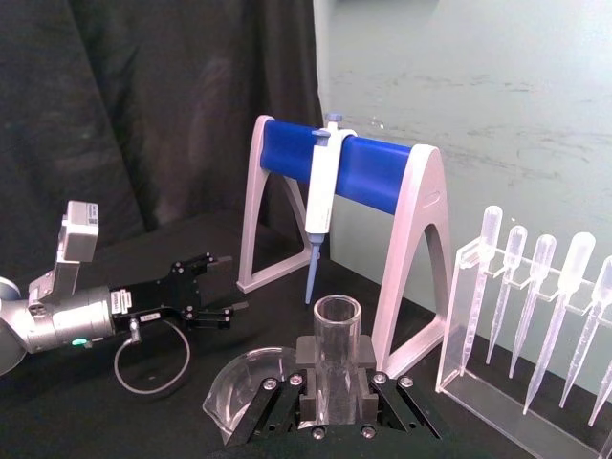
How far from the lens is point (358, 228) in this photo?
1053 millimetres

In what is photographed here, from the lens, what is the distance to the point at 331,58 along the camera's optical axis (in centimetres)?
90.8

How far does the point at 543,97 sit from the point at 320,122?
1.585 ft

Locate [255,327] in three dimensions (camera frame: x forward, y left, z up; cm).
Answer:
(55.2, 7.3, -14.3)

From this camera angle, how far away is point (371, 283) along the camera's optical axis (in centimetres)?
62.9

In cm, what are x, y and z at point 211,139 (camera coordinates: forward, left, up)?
(86.4, 21.5, 21.0)

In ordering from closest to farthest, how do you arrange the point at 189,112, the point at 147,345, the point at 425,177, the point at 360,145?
the point at 425,177 → the point at 360,145 → the point at 147,345 → the point at 189,112

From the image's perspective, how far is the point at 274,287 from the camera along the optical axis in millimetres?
637

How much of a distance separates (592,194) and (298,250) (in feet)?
1.664

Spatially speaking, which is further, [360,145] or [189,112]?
[189,112]

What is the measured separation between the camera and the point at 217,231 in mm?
829

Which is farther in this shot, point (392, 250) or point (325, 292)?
point (325, 292)

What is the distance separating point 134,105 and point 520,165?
0.742 metres

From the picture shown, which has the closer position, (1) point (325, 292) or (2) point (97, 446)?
(2) point (97, 446)

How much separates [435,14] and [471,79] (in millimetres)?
141

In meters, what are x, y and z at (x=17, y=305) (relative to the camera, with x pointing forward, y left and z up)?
(0.376, 0.290, -0.076)

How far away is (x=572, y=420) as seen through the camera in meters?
0.390

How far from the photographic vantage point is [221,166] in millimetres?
904

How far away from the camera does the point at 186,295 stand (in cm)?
44.4

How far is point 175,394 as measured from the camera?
1.483 feet

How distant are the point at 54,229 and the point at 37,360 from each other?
31.3cm

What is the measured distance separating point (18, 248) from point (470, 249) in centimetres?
78.5

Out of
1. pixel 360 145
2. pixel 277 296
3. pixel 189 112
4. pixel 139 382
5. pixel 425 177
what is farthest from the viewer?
pixel 189 112
